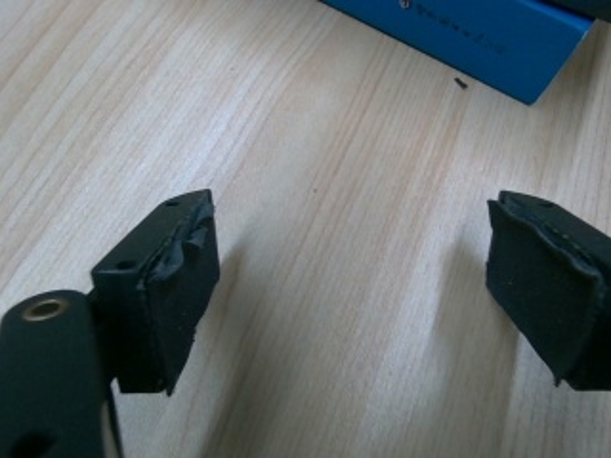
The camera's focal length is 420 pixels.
I need to know if pixel <436, 193> is closer than 2.8 inches to the camera.
A. No
B. Yes
A
Pixel <226, 369> vs pixel <73, 27>, which is nearer the lens?
A. pixel <73, 27>
B. pixel <226, 369>
B
At what distance from the camera does pixel <14, 292> appear?
A. 9.1 inches
B. 13.4 inches
C. 4.1 inches
D. 6.1 inches
C
Judging by depth only, is pixel <506, 249> nearer to the viewer than pixel <224, 67>?
A. Yes
B. No
A
What's the z-distance of pixel <394, 437> from the camera?
A. 1.9 inches
B. 3.5 inches
B
How long would a straight line from pixel <14, 292> to pixel <224, 67> be?
A. 3.3 inches
B. 2.0 inches
A
Estimate the real-world distance between pixel <226, 369> and pixel <506, 249>.
A. 6.0 inches
B. 2.7 inches
C. 4.0 inches
D. 1.8 inches
B
